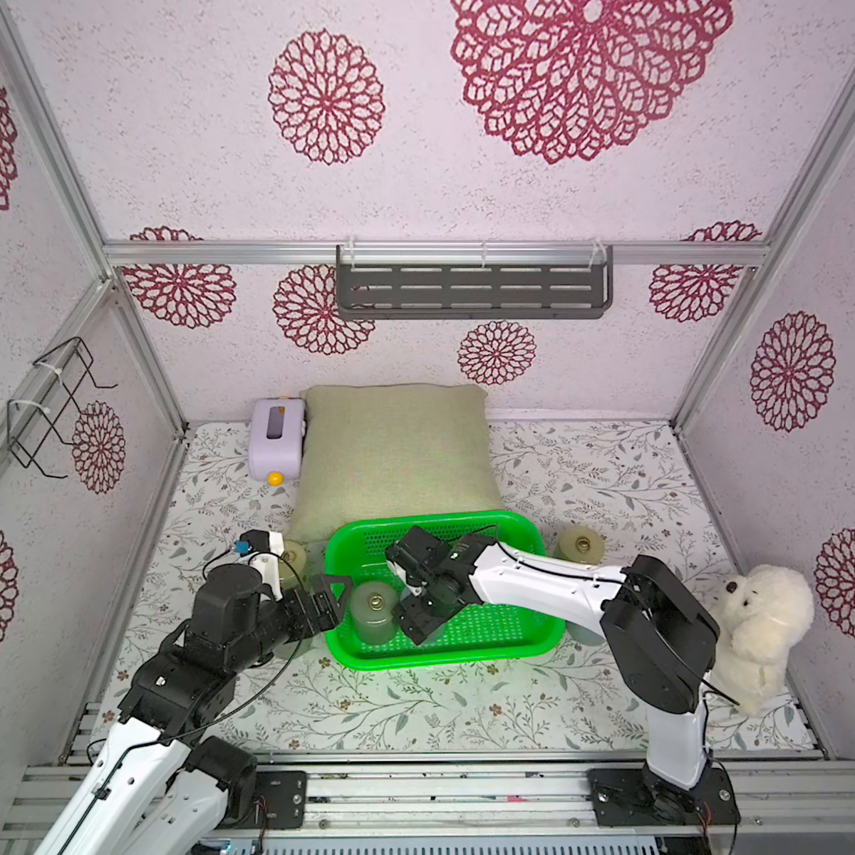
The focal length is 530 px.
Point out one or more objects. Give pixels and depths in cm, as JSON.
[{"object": "green canister", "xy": [372, 605], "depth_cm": 84.8}, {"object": "yellow-green canister", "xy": [294, 557], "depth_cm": 90.6}, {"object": "green plastic basket", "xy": [355, 547], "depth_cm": 93.8}, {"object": "yellow canister", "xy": [581, 543], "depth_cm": 92.2}, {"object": "white plush dog", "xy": [764, 608], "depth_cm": 74.0}, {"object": "aluminium base rail", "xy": [777, 795], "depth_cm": 77.3}]
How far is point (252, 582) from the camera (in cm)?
56.1
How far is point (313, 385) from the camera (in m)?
1.205
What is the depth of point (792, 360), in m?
0.935
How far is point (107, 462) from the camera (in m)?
1.004
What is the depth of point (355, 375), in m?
1.191
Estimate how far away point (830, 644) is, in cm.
85.6
